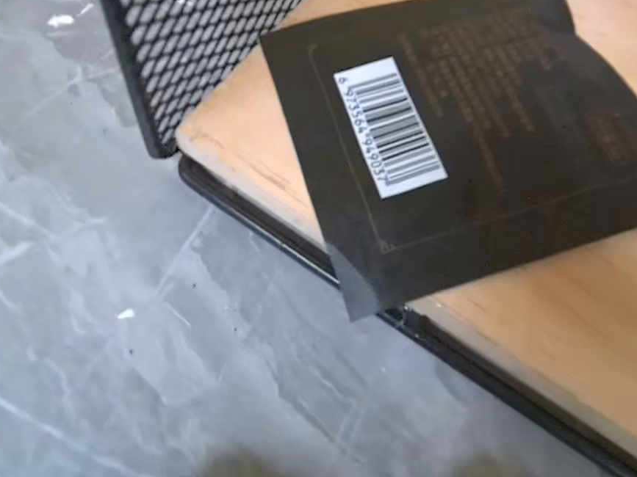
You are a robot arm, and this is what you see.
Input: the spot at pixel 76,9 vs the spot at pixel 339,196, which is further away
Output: The spot at pixel 76,9, it's more distant.
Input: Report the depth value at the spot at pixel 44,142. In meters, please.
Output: The camera is 0.130 meters from the spot at pixel 44,142.
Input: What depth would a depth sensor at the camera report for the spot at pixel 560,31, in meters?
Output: About 0.145 meters.
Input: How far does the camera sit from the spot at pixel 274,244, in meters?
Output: About 0.122 meters.
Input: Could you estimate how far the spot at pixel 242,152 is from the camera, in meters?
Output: It's roughly 0.118 meters from the lens.
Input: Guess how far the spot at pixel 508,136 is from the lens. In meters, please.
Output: I'd estimate 0.125 meters.
